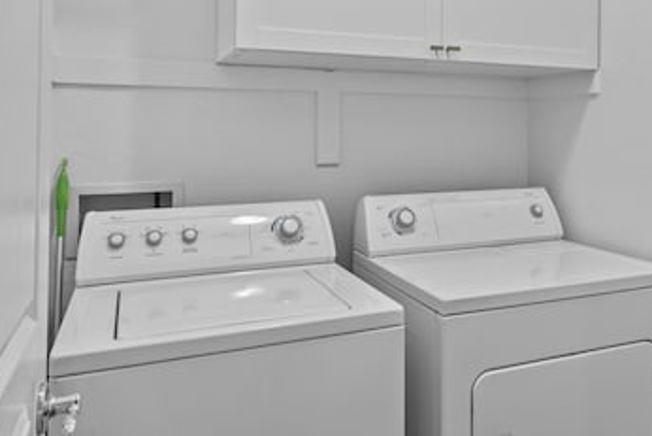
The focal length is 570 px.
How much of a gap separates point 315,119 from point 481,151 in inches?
27.0

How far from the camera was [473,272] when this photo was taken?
155 centimetres

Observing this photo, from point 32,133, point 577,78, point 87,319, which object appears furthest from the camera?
point 577,78

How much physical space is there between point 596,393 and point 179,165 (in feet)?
4.54

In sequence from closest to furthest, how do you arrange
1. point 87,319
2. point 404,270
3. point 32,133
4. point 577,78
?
1. point 32,133
2. point 87,319
3. point 404,270
4. point 577,78

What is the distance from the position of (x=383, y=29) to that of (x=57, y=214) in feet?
3.37

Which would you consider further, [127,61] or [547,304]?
[127,61]

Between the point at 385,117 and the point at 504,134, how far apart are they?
0.53 meters

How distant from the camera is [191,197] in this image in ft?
6.17

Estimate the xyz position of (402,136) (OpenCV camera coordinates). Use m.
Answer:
(0.29, -0.30, 2.06)

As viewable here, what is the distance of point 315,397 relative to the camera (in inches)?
47.5

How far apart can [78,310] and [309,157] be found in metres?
0.88

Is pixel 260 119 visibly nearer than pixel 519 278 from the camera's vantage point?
No

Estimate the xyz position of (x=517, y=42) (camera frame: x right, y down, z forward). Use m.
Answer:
(0.62, -0.57, 1.74)

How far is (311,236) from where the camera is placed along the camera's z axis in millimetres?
1741

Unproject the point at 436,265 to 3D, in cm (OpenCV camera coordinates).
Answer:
(33, 14, 166)

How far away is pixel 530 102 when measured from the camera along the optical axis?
220 centimetres

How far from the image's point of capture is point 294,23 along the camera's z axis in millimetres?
1558

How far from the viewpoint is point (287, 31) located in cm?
156

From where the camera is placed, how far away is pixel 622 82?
1708 millimetres

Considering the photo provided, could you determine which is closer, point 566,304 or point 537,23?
point 566,304

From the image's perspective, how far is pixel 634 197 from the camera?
1.69 metres

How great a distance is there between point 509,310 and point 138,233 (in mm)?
1009
